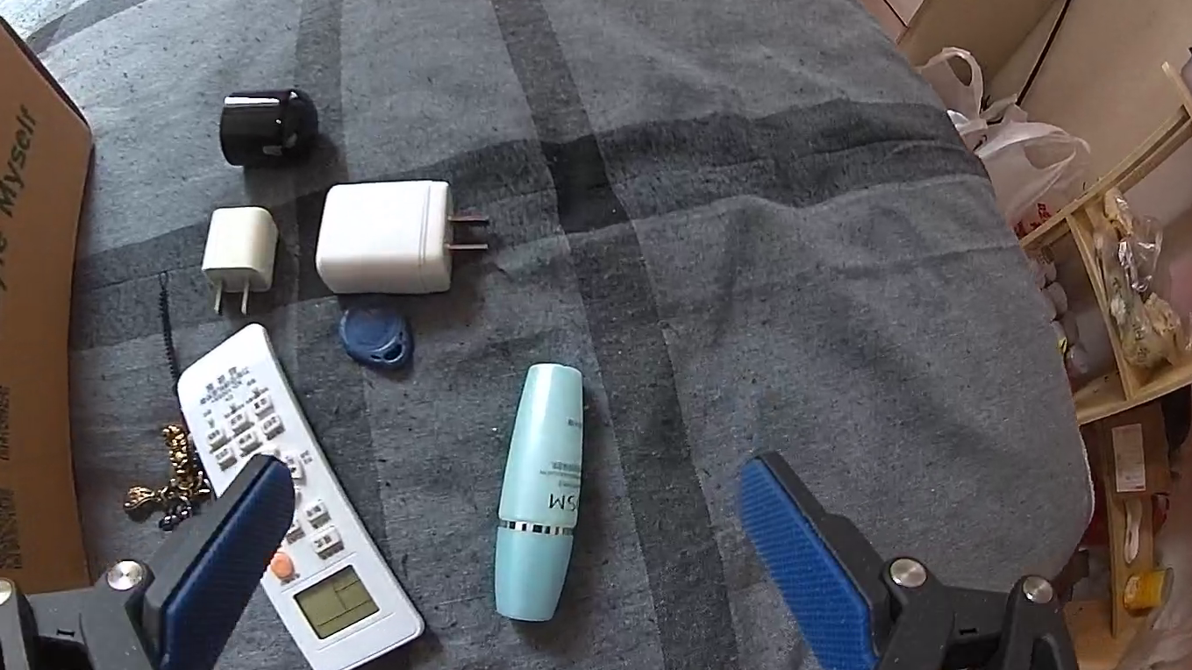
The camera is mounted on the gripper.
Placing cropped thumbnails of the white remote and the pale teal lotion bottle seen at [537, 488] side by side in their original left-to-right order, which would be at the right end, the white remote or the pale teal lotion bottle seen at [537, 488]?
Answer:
the pale teal lotion bottle
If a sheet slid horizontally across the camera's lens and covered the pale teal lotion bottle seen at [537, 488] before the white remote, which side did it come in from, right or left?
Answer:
right
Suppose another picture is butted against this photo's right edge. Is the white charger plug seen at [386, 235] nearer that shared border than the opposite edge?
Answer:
no
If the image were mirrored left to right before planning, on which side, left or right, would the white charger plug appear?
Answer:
right
